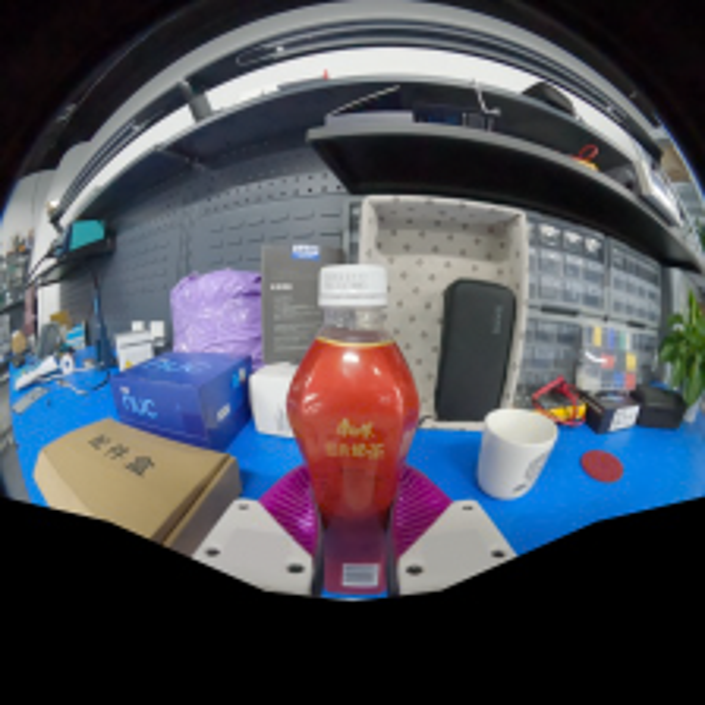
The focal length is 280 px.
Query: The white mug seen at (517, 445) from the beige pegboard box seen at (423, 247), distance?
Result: About 33.9 cm.
